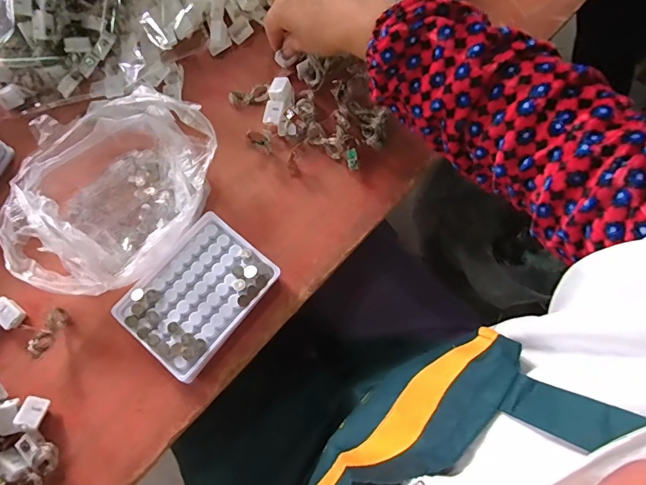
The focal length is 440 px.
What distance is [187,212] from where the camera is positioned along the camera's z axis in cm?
40.1

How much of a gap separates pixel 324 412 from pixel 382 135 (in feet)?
0.973

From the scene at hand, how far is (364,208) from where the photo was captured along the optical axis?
0.444m

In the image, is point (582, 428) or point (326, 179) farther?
point (326, 179)

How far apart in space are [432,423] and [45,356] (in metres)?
0.342

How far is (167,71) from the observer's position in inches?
18.73

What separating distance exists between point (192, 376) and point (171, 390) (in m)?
0.029

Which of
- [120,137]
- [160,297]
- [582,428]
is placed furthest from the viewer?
[120,137]

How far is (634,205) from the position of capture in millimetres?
266

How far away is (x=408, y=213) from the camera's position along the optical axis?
98.0cm

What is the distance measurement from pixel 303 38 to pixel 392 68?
0.104 metres

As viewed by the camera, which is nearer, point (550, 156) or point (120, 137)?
point (550, 156)

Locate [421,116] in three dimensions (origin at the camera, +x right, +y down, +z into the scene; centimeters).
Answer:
(8.1, -10.5, 36.8)

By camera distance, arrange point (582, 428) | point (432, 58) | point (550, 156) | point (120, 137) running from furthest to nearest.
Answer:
point (120, 137), point (432, 58), point (550, 156), point (582, 428)

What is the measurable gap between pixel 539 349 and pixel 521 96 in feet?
0.576

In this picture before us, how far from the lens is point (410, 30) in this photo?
34.4 cm

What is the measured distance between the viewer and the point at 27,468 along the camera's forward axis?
0.345 m

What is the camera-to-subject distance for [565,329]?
28.0cm

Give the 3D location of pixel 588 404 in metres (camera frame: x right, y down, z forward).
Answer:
(0.139, 0.085, 0.240)

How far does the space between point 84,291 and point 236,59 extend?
0.304m

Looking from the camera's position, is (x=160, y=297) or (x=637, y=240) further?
(x=160, y=297)

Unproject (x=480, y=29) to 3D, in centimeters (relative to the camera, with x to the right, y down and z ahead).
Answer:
(11.5, -15.7, 33.2)

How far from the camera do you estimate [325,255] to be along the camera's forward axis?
0.429 m
